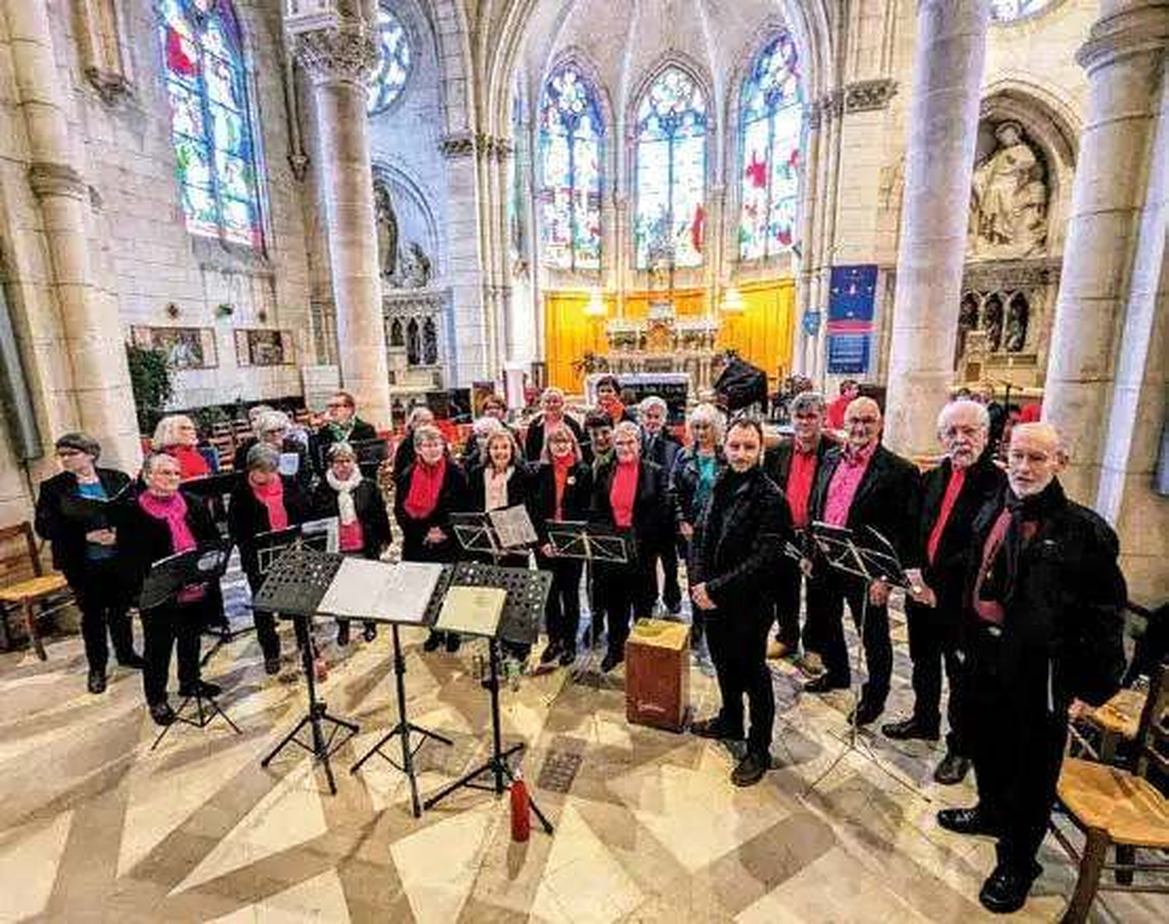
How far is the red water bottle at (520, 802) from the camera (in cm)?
281.6
